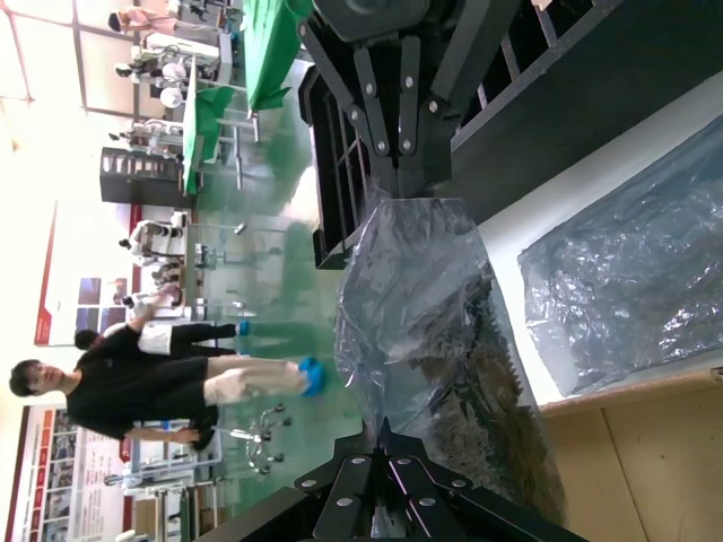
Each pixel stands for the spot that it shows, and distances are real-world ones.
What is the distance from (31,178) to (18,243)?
1121 mm

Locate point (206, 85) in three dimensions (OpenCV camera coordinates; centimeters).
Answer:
(-165.6, -199.8, 479.2)

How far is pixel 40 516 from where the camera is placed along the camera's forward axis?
5707 mm

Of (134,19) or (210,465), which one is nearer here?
(134,19)

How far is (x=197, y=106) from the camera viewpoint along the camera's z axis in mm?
4630

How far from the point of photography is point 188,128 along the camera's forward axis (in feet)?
16.551

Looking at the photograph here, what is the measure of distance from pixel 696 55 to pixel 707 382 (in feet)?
0.805

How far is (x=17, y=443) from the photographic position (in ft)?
19.462

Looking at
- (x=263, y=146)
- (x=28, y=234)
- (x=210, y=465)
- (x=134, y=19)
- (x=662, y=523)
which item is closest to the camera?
(x=662, y=523)

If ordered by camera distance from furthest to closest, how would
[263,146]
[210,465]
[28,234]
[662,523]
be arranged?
[28,234], [210,465], [263,146], [662,523]

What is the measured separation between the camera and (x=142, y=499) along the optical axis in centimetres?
566.6

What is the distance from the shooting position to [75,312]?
6.760 meters

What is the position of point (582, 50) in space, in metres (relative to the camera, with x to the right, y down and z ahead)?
(0.155, -0.151, 0.303)

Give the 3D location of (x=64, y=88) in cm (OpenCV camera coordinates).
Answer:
(-448.8, -275.7, 670.1)

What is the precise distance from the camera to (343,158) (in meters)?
0.678

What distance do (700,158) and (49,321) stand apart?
7984 mm

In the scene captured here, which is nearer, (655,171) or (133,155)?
(655,171)

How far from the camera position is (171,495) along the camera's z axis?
5.579 m

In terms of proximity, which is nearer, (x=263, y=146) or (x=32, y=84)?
(x=263, y=146)

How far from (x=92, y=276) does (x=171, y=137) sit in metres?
2.629

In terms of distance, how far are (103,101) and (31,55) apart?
3.394 feet

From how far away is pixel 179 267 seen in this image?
4.678m

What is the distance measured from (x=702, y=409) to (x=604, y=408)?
0.270 ft
